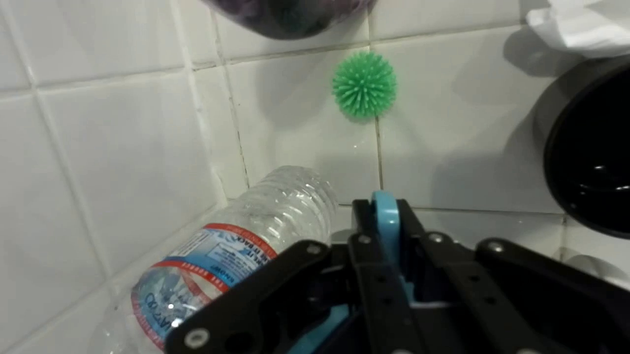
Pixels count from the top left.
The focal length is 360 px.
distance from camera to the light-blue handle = 150 millimeters
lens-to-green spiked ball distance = 207 millimeters
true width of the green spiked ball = 39 millimeters
